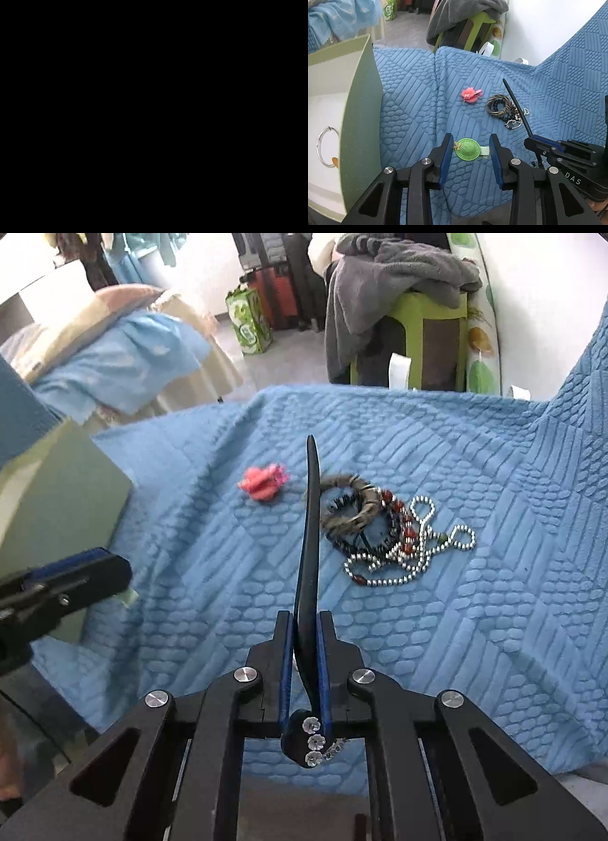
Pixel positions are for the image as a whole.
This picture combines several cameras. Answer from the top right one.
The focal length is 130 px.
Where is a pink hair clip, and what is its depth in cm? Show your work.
Pixel: (470, 94)
Endpoints: (462, 99), (481, 90)
Apparent span = sqrt((481 - 462)**2 + (99 - 90)**2) = 21 px
Actual span ~ 3.9 cm
Depth = focal length * actual span / apparent span = 130 * 3.9 / 21 = 24.1 cm
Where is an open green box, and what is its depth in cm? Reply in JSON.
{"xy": [360, 113], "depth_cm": 8.7}
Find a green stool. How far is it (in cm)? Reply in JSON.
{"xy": [473, 33], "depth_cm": 64.0}
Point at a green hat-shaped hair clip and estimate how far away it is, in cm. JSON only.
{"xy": [468, 149], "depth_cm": 12.1}
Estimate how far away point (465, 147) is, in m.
0.121
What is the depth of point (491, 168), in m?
0.192
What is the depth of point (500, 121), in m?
0.252
